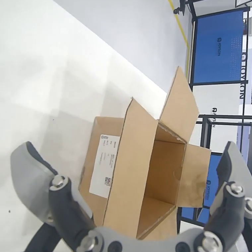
(1) nearer the camera? the spot at (x=8, y=133) or the spot at (x=229, y=111)
Solution: spot at (x=8, y=133)
(2) Quick one: depth of the spot at (x=123, y=22)? [meters] A rough figure will do.
Solution: 1.5
(3) How much farther from the viewer is the spot at (x=181, y=2) than the spot at (x=64, y=169)? [meters] A rough figure will do.
Solution: 2.2
(4) What's the distance to the spot at (x=164, y=82) from the camera position? [meters] A rough figure will do.
Solution: 2.3
(5) Does the spot at (x=201, y=42) lie beyond 1 m of the camera? Yes or no?
Solution: Yes.
